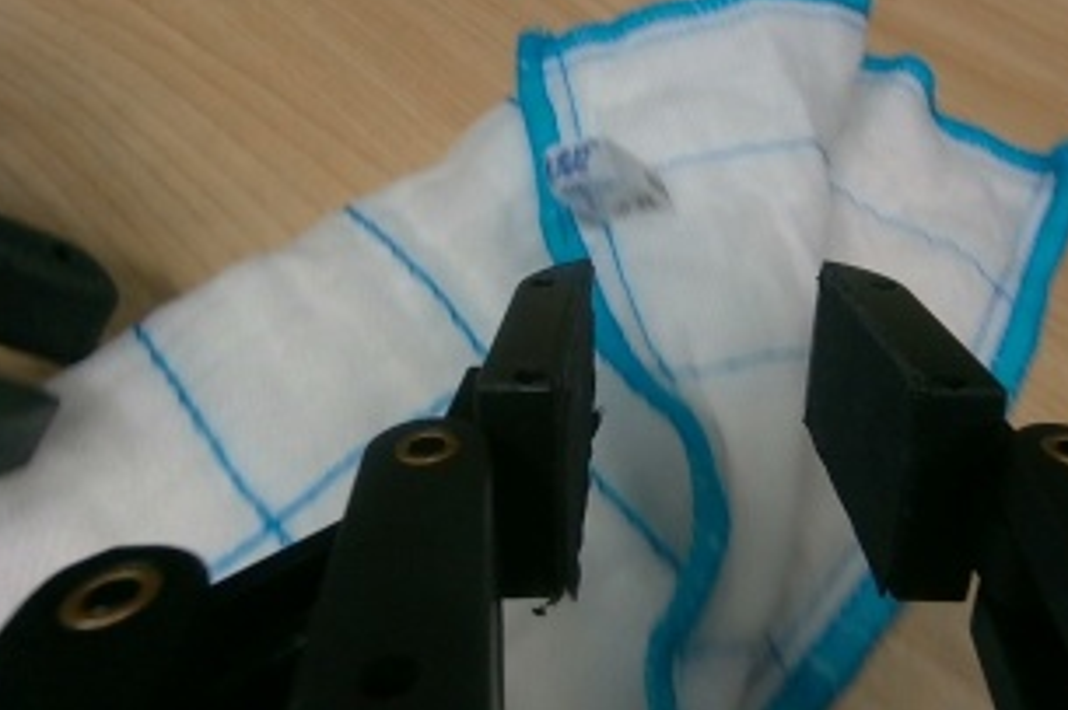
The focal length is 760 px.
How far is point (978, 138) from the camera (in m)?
0.198
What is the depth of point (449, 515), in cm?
6.2
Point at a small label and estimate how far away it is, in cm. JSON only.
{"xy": [600, 180], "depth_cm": 14.6}
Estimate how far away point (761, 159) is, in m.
0.155
